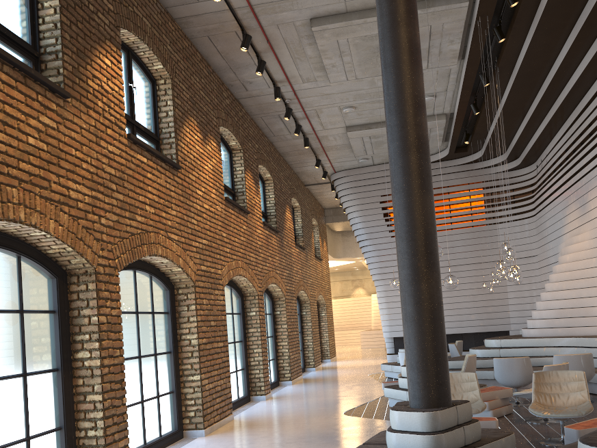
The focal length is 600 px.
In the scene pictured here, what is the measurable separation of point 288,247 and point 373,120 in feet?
13.6

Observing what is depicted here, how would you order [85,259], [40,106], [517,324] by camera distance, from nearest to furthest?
[40,106] → [85,259] → [517,324]

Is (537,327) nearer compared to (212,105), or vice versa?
(212,105)

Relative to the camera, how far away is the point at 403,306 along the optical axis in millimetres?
5380

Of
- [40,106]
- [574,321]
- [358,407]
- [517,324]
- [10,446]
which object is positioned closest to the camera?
[10,446]

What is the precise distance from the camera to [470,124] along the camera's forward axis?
15142 millimetres

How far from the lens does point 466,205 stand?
62.7 feet

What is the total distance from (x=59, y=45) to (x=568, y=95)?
928 cm

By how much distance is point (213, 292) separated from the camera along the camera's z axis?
962cm

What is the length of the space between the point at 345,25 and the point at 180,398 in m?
6.13

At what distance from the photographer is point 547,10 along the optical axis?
9.13 m

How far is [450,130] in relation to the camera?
15674 mm

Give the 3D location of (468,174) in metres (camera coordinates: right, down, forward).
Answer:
(4.91, -1.40, 17.76)

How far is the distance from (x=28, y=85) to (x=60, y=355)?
250cm

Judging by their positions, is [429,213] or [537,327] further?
[537,327]

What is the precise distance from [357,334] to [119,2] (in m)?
30.4

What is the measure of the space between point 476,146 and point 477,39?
6.68 m

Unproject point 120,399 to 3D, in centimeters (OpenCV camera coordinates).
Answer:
(-188, 184, 620)

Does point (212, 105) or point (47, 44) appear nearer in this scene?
point (47, 44)

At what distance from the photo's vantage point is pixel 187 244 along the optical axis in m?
8.74

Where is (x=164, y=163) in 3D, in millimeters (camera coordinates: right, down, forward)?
(-1807, -810, 8266)

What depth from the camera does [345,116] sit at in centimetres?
1408

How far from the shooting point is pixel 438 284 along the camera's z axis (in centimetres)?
532
